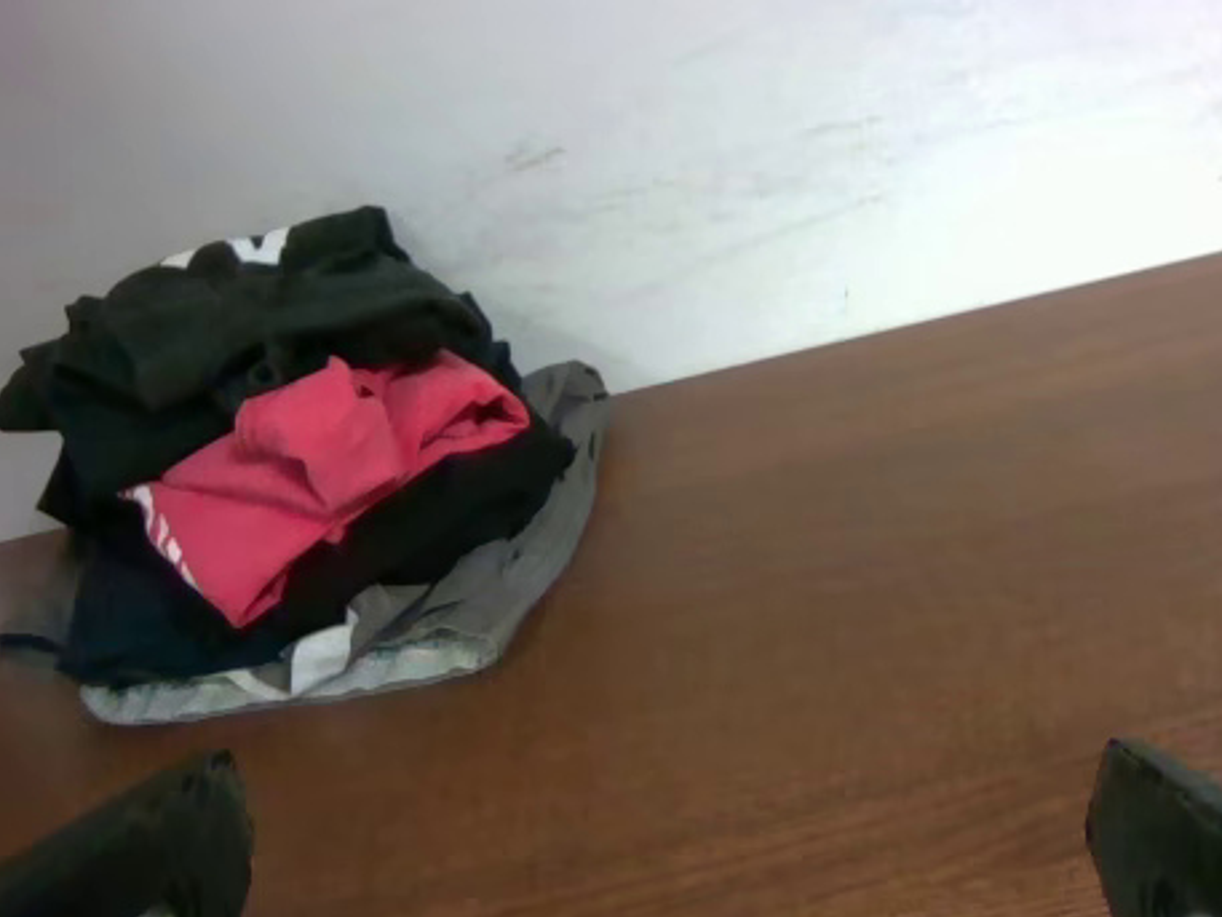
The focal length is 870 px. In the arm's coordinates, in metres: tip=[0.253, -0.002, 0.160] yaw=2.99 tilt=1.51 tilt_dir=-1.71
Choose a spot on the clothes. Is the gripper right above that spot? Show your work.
Clothes: at (247, 303)
Spot straight below the gripper: below the picture
Gap right in the picture ≈ -0.194 m
Gap up in the picture ≈ 0.306 m
Picture right, in the arm's axes = (cos(yaw), sin(yaw)) = (cos(2.99), sin(2.99)) = (-0.989, 0.151)
Picture up, in the arm's axes = (-sin(yaw), cos(yaw)) = (-0.151, -0.989)
Move = gap right × picture right + gap up × picture up = -0.194 × (-0.989, 0.151) + 0.306 × (-0.151, -0.989) = (0.146, -0.332) m
New position = tip + move = (0.253, -0.002) + (0.146, -0.332) = (0.399, -0.334) m
Distance to move = √(0.146² + (-0.332)²) = 0.363 m
Lined up (within 0.02 m)? 0.363 ≥ 0.02, so no
